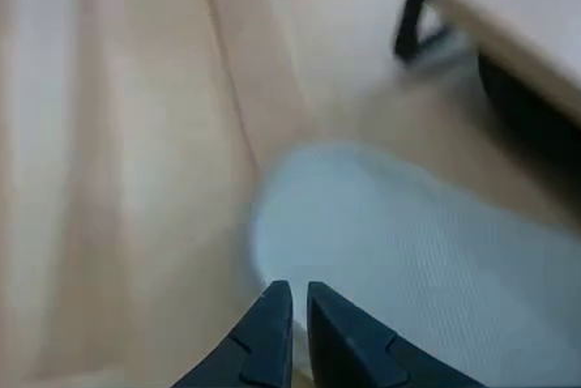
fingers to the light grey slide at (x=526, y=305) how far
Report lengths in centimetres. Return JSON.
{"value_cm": 9.1}

